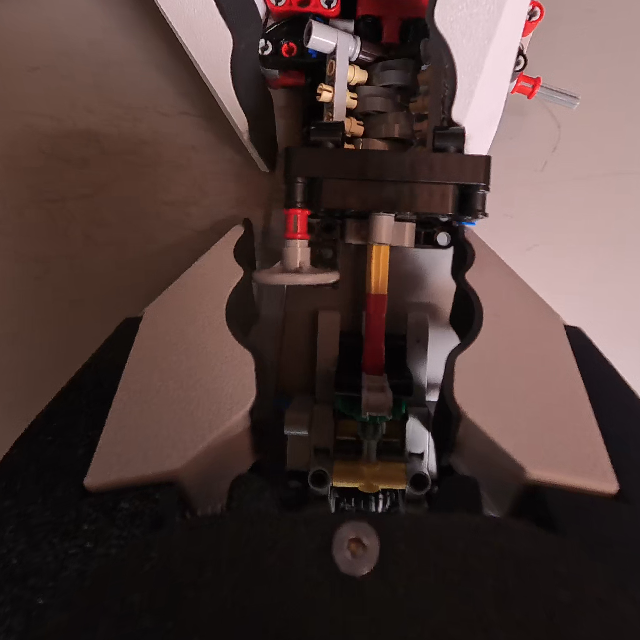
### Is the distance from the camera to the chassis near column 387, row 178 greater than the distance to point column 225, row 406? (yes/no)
Yes

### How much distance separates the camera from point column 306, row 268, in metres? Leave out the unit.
0.112

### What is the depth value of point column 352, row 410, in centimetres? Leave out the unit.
13.5

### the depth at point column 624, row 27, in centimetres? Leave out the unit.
13.6

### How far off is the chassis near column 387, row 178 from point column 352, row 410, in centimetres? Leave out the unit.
7.4

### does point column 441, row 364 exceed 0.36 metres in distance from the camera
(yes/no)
No

